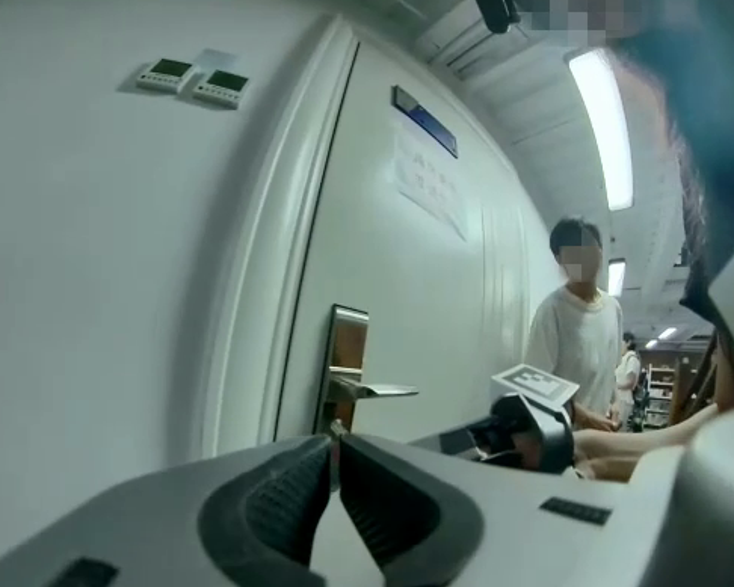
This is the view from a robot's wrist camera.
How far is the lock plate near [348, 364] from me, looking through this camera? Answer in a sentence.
Its depth is about 0.359 m.
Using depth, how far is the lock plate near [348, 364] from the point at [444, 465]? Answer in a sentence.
They're about 0.302 m apart.
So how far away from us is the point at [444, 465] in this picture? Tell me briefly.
Estimated at 0.069 m.
